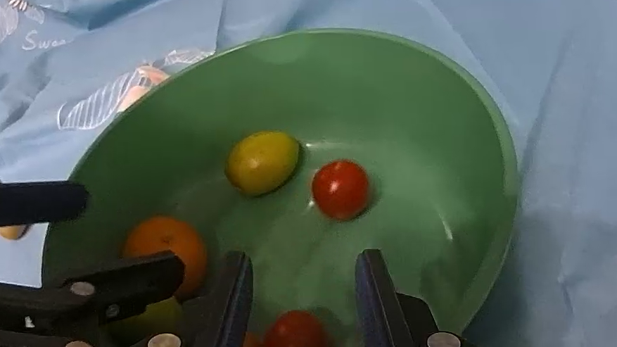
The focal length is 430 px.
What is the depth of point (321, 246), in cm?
22.4
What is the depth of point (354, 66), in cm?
23.2
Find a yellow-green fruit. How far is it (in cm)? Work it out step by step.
Location: (264, 158)
Opposite edges: (236, 187), (289, 135)
Size in the image = sqrt((289 - 236)**2 + (187 - 135)**2) = 74 px
True size ~ 4.4 cm
Distance = focal length * true size / size in the image = 430 * 4.4 / 74 = 25.6 cm
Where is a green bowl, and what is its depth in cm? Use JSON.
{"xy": [381, 101], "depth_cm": 23.2}
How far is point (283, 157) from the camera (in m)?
0.25
